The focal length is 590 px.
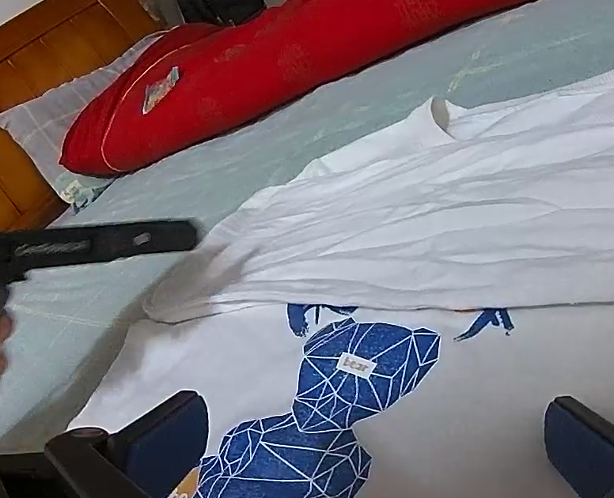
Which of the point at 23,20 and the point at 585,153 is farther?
the point at 23,20

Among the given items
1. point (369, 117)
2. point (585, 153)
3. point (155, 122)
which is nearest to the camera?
point (585, 153)

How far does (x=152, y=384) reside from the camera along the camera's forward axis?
1.026 feet

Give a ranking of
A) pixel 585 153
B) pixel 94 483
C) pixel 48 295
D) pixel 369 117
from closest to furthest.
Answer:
pixel 94 483 → pixel 585 153 → pixel 369 117 → pixel 48 295

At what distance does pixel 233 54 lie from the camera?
0.914m

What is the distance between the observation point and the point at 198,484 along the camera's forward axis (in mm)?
216

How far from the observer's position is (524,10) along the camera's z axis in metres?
0.539

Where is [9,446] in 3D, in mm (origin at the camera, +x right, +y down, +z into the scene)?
(-231, 145, 391)

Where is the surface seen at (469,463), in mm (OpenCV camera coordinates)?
(45, 61, 154)

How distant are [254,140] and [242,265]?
411 mm

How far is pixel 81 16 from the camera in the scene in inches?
66.23

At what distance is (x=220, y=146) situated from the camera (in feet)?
2.830

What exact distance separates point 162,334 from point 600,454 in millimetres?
299

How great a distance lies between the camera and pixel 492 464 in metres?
0.149

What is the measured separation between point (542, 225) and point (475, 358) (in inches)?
2.68

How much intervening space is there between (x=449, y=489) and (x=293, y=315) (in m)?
0.141

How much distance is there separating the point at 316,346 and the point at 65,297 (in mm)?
493

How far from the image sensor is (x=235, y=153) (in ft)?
2.483

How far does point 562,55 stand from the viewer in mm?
380

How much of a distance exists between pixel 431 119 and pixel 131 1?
1.756 metres

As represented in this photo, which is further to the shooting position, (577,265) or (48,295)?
(48,295)

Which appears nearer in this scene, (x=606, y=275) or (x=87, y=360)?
(x=606, y=275)

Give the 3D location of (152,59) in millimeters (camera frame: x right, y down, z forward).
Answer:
(-383, -458, 1354)
